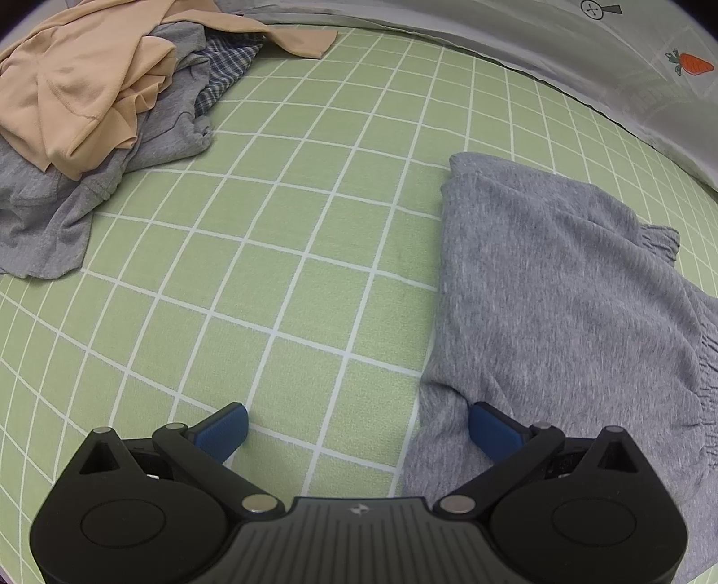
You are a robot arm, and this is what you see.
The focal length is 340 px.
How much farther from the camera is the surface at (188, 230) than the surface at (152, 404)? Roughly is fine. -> The surface at (188, 230) is farther by 35 millimetres.
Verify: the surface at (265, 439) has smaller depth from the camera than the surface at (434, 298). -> Yes
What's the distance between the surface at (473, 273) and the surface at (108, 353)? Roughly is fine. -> About 205 millimetres, straight-line.
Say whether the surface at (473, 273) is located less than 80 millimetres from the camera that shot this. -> No
